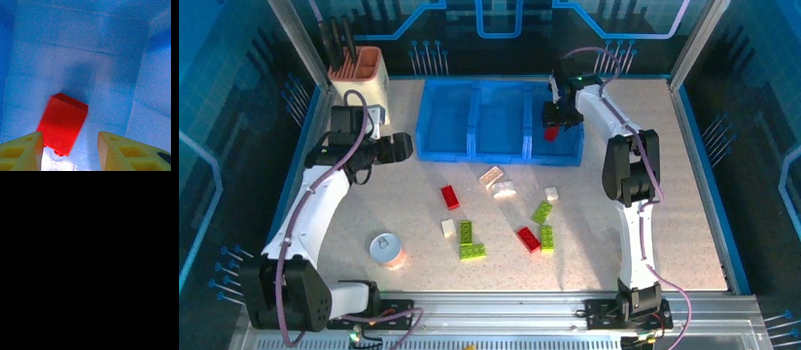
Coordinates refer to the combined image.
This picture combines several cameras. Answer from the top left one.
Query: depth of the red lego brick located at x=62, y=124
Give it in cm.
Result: About 10.8cm.
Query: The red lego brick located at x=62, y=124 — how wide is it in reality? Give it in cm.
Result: Maybe 3.2cm.
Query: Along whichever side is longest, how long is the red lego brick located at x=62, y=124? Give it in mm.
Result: 46mm or so.
